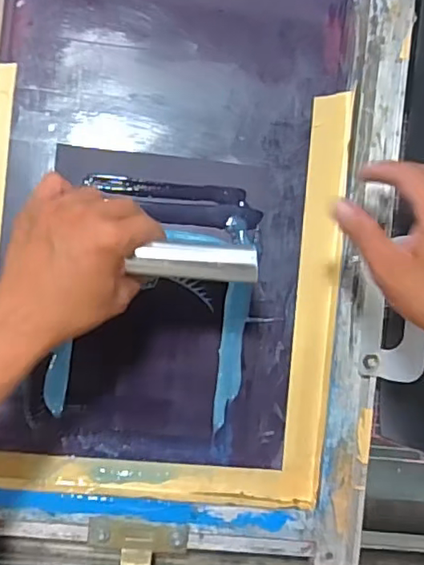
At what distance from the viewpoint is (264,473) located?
517 millimetres

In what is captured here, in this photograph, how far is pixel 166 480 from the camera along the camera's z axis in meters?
0.502

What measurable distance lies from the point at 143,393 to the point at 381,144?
304 millimetres

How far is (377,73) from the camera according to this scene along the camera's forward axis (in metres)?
0.509

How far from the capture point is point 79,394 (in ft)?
1.640

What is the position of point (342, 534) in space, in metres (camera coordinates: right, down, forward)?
(0.113, 0.219, 0.496)

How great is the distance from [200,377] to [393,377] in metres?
0.164

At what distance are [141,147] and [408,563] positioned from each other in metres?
0.461

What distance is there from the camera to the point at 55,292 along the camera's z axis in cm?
35.1

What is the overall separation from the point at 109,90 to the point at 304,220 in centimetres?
21.1

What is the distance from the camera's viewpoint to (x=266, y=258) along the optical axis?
1.709 feet

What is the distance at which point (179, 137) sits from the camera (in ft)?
1.698

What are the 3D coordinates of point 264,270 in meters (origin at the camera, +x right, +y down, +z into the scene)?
(0.046, -0.011, 0.522)

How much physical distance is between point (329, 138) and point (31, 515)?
0.421 meters

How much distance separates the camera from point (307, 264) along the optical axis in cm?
53.0

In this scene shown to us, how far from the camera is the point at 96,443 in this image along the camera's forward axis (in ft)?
1.640

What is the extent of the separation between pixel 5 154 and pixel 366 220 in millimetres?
315

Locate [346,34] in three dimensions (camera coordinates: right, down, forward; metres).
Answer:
(0.121, -0.225, 0.535)
